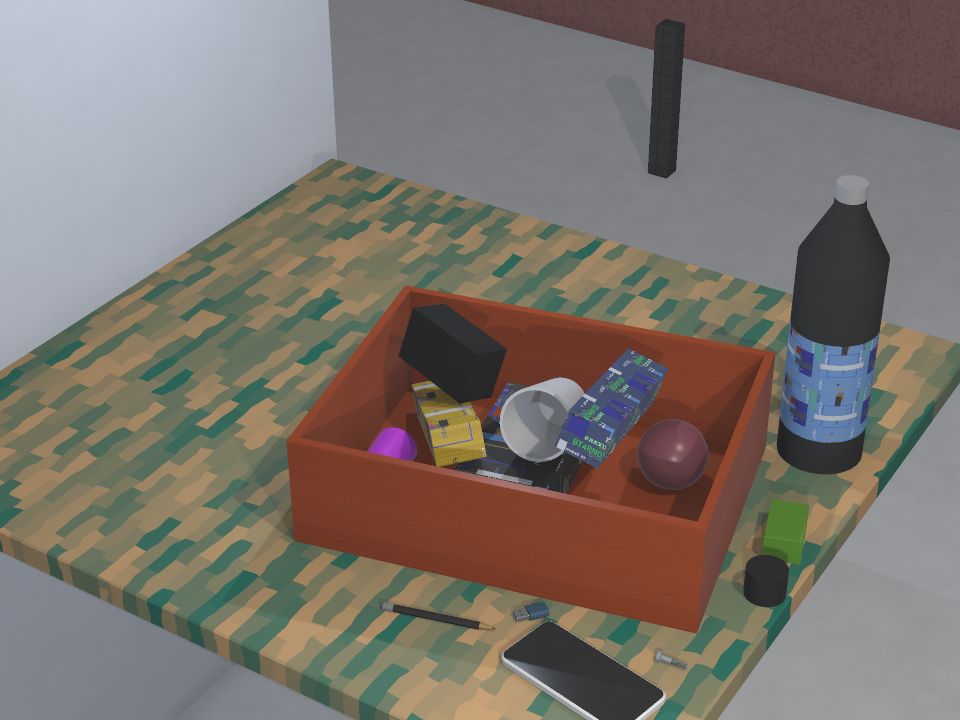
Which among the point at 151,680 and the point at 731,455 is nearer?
the point at 731,455

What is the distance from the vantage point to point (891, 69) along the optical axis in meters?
4.058

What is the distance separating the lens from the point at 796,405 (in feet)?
5.710

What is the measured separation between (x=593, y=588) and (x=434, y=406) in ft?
0.872

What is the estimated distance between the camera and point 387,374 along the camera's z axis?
5.979 feet

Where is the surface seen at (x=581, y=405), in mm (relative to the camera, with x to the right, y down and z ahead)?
(93, 42, 1584)

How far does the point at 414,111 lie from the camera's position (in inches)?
162.54

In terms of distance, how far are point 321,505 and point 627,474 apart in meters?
0.324

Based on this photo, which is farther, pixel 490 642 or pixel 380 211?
pixel 380 211

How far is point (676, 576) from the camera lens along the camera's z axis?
1.541 metres

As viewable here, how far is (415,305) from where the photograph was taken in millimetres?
1850

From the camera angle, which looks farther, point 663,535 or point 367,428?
point 367,428

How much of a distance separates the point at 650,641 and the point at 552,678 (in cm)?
10.6

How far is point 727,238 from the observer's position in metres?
3.604

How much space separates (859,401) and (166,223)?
34.47 inches

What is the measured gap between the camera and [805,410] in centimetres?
173.4

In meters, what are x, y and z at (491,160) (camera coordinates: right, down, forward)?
(0.026, -0.451, 3.910)
